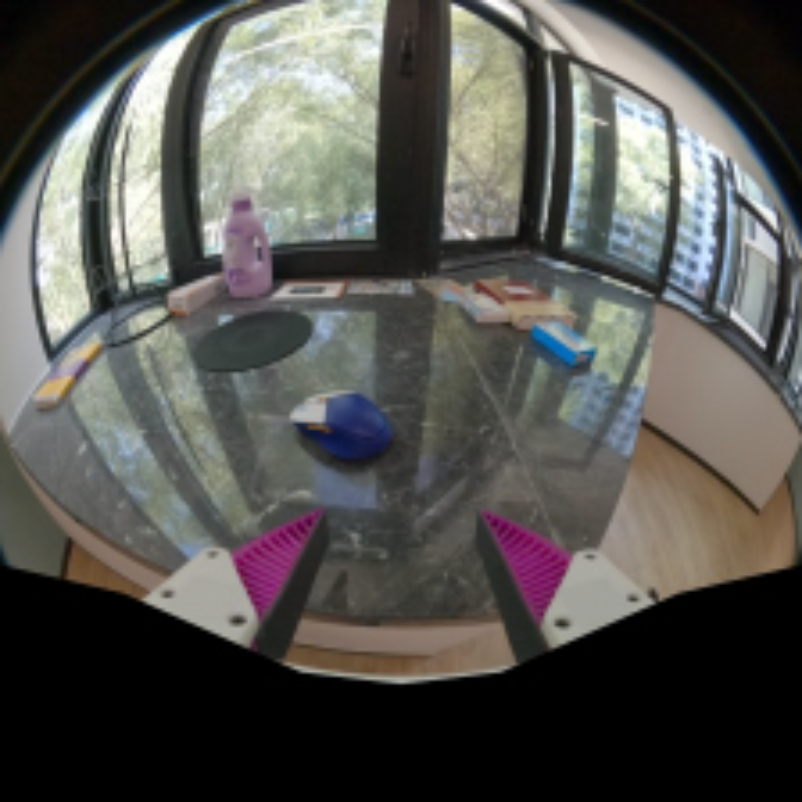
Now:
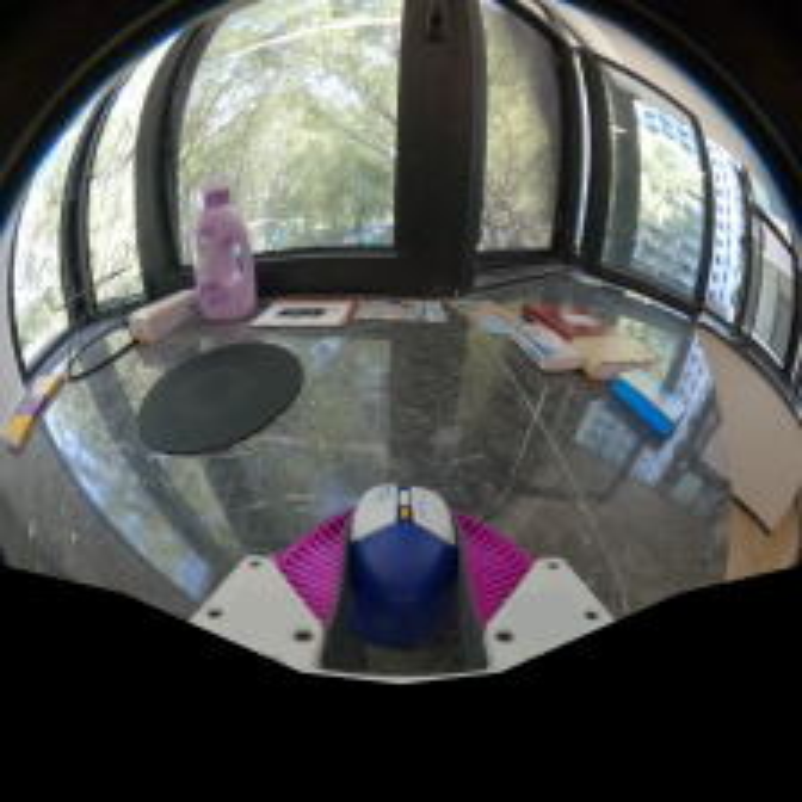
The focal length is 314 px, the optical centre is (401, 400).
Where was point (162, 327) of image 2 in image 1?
[196, 303]
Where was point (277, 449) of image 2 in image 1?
[299, 363]
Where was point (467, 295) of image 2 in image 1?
[433, 275]
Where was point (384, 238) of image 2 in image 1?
[367, 233]
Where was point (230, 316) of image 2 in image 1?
[252, 294]
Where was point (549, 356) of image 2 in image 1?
[482, 313]
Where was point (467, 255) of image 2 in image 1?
[431, 245]
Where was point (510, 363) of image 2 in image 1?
[454, 319]
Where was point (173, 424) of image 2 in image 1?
[225, 357]
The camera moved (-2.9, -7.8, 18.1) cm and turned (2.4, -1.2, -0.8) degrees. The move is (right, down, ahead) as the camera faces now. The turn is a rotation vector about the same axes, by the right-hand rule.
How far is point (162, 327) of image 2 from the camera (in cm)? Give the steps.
Match in image 1: (196, 303)
Lens distortion: too large to triangulate
Estimated depth ≈ 44.8 cm
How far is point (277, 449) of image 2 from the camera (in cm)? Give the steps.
Match in image 1: (299, 363)
Lens distortion: too large to triangulate
Estimated depth ≈ 25.3 cm
